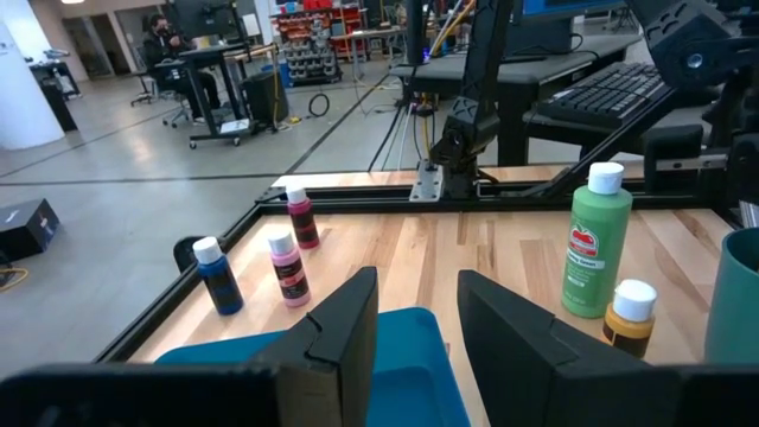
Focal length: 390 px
Q: If the green bottle at (601, 202) is the target, which direction of camera turn would worsen the aim, right or left?
A: Left
Q: Turn the image a quarter turn anticlockwise: which of the yellow bottle at (629, 319) or the green bottle at (601, 202) is then nearer the right-hand edge?
A: The yellow bottle
Q: Which way, right or left, should you tell someone standing behind the camera and facing the same way to turn so the yellow bottle at (629, 319) is straight ahead?
A: Right
